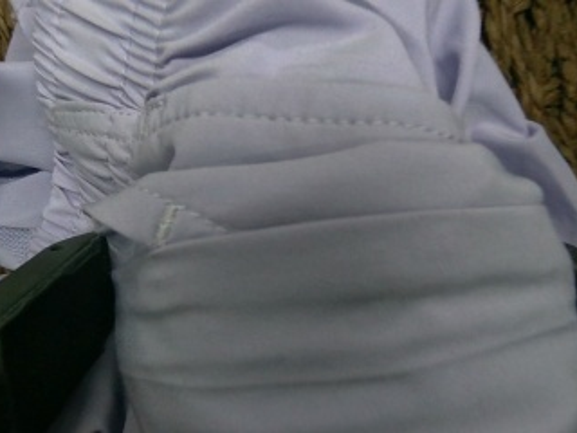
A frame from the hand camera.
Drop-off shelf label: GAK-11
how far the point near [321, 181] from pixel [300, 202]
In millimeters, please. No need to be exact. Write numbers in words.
Five millimetres.
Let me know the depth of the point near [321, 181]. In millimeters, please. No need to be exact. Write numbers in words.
Sixty-seven millimetres.
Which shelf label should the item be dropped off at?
It should be dropped off at the shelf labelled GAK-11.
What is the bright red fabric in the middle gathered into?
It's pale lavender-grey, not red.
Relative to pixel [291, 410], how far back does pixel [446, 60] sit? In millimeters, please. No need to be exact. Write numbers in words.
Forty millimetres.
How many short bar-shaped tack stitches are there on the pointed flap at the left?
One.
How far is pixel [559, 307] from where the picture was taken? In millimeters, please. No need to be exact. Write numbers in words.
Seventy millimetres.
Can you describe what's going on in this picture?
A close-up shows a pale lavender-grey garment or piece of fabric, with folds, stitched seams and a gathered, elastic-looking section. Dark gripper parts show at the edges of the view. A brown, woven-looking surface peeks out in the upper corners.
